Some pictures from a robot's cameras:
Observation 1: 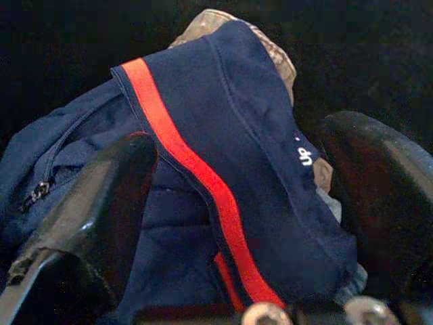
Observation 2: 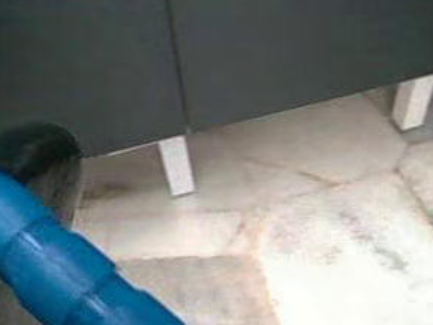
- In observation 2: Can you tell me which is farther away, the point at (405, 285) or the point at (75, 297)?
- the point at (405, 285)
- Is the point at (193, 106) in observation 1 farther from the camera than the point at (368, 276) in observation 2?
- nope
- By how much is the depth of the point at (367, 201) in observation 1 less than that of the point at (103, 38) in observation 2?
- 0.53 m
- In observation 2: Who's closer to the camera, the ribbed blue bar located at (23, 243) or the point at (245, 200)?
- the ribbed blue bar located at (23, 243)
